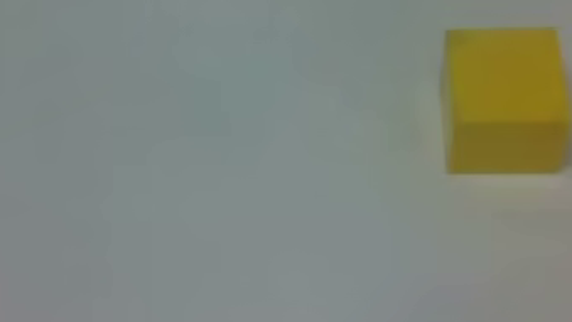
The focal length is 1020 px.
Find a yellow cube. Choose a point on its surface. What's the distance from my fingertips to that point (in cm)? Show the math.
Where the fingertips would meet: pixel (245, 287), depth ≈ 12.0 cm
Yellow cube: pixel (503, 73), depth ≈ 34.8 cm
Forward = object depth - fingertip depth = 34.8 - 12.0 = 22.8 cm
Right of the fingertips ≈ 9.2 cm
Down from the fingertips ≈ -1.6 cm
Total distance = √(forward² + right² + down²) = √(22.8² + 9.2² + (-1.6)²) = 24.6 cm
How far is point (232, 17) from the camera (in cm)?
41.7
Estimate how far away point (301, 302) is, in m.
0.341
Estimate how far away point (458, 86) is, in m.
0.348
